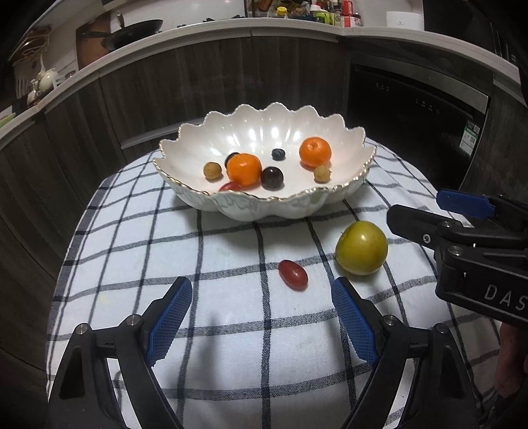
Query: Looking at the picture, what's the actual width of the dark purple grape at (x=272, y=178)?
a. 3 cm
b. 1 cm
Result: a
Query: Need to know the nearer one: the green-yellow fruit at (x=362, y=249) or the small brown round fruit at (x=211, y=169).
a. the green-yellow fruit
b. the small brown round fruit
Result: a
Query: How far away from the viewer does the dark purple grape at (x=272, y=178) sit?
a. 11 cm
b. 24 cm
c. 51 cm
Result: b
